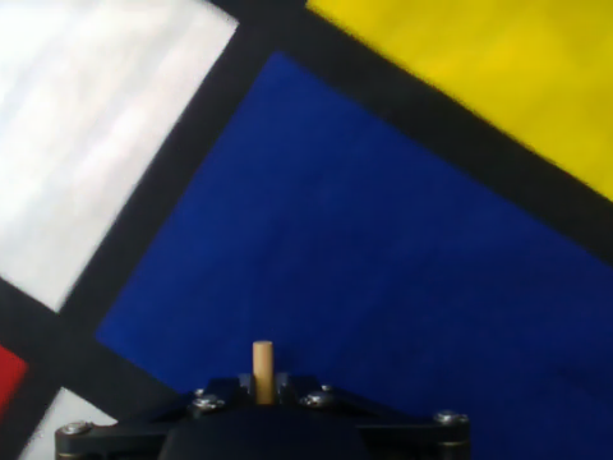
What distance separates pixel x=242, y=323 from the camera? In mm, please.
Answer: 266 mm
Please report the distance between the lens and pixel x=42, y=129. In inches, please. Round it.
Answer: 10 in
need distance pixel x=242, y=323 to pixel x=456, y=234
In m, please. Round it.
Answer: 0.11 m
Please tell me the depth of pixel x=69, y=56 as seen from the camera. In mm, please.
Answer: 263 mm
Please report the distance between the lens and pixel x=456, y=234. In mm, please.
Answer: 272 mm
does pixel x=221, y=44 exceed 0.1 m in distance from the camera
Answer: yes
